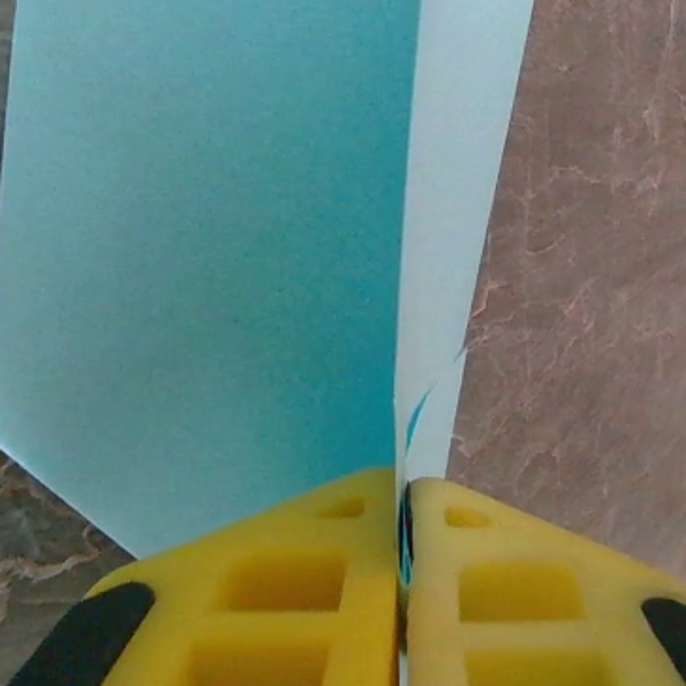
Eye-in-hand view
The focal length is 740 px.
Q: does the tool need to go right to center on the paper plane at (221, 168)
A: No.
Q: how far ahead of the gripper tips is the paper plane at (221, 168) along its axis
Give it in centimetres.
A: 2.7
Q: How far vertically does the paper plane at (221, 168) sit from the gripper's forward line, in the gripper's own frame? Give it in centimetres. Positive means up.
A: 3.7
